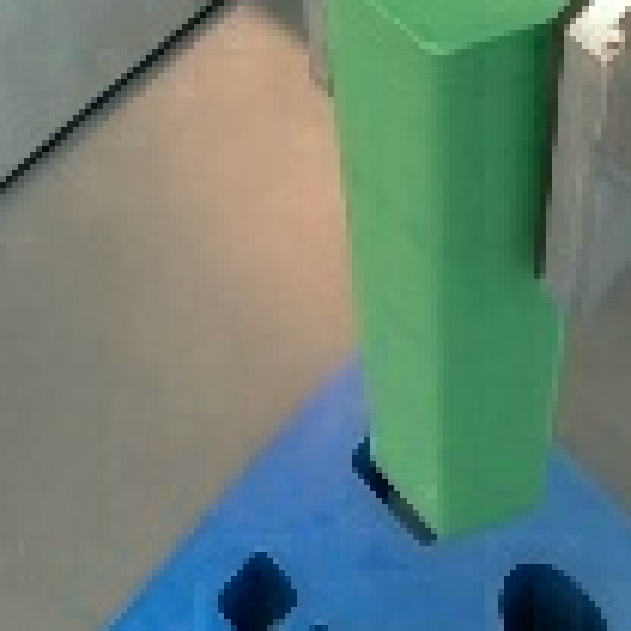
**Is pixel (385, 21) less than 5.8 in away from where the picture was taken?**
yes

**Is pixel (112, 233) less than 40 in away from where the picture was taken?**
yes

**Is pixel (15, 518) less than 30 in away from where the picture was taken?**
yes

